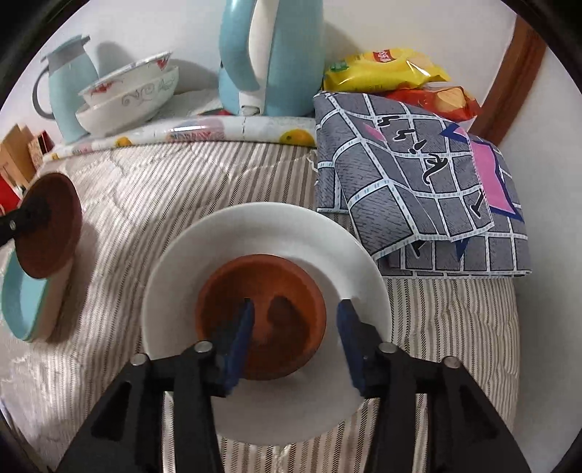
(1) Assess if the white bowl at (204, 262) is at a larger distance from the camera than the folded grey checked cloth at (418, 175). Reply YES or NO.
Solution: NO.
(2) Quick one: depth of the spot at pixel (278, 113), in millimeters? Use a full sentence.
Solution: The estimated depth of the spot at pixel (278, 113) from the camera is 237 millimeters.
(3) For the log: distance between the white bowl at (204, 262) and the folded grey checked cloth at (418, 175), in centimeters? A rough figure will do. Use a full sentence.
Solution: The distance of the white bowl at (204, 262) from the folded grey checked cloth at (418, 175) is about 19 centimeters.
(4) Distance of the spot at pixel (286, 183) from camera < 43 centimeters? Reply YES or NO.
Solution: YES.
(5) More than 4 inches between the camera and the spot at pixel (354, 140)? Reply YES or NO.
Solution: YES.
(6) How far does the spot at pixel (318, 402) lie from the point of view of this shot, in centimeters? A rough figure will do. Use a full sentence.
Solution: From the viewpoint of this photo, the spot at pixel (318, 402) is 9 centimeters away.
